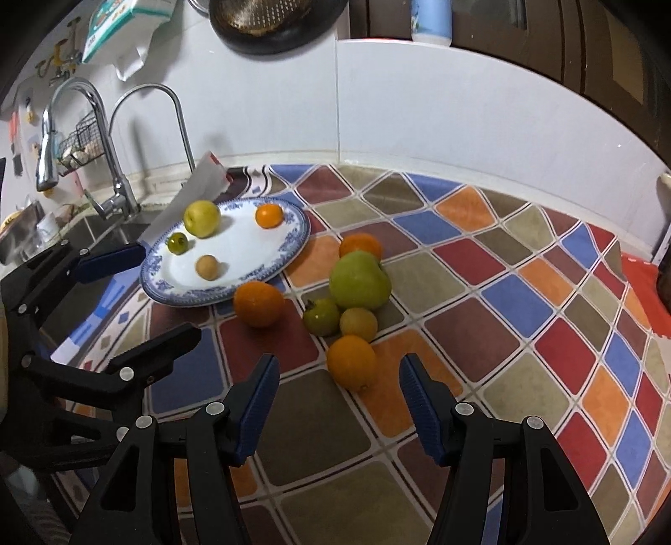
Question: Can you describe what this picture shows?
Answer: A robot's black grippers are in front of a colourful tiled kitchen counter with assorted fruit, some of it on a patterned plate, next to a sink.

Question: What's the camera depth reading for the spot at [184, 343]? I need it in inches. Return JSON.
Answer: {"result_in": 4}

Question: How far from the camera would you say the small yellowish fruit near [358, 324] is? I need it in inches. Return JSON.
Answer: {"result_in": 7}

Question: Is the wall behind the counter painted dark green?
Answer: No, the wall is white.

Question: Between the orange near [351, 361] and the small tan fruit near [208, 267], how far is it? I need it in inches. Return JSON.
Answer: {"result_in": 7}

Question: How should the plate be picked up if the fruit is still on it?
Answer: Grip it firmly by the rim and keep it level so the fruit doesn't roll off.

Question: Please compute the straight-line distance between the green persimmon-like fruit near [320, 316] and the small yellowish fruit near [358, 324]. I need it in inches. Return JSON.
Answer: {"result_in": 1}

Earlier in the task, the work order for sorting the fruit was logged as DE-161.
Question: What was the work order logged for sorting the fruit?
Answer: DE-161

